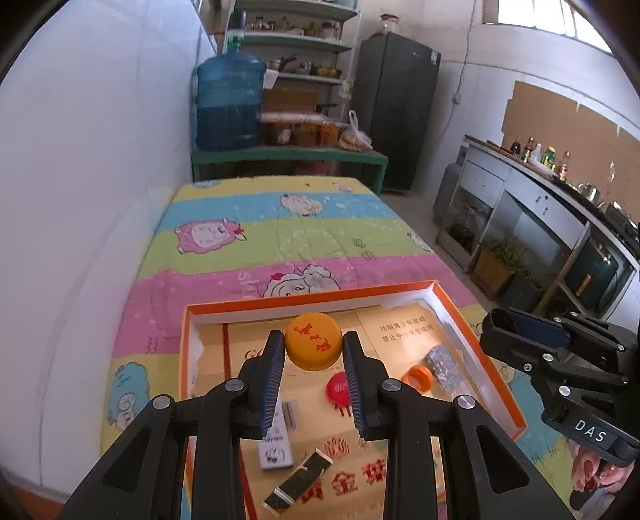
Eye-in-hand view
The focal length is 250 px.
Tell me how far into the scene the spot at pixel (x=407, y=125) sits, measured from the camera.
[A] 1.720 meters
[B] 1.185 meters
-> A
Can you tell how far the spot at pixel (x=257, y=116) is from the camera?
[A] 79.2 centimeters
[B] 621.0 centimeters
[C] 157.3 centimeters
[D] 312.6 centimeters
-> A
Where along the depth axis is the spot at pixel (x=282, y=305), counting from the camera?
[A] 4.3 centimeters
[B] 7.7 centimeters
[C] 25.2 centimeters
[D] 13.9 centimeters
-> C
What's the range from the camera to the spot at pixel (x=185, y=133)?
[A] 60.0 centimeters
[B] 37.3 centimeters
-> A
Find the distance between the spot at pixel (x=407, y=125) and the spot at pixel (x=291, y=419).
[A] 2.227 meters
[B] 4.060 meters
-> A
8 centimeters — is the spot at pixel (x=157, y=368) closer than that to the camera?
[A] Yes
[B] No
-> B
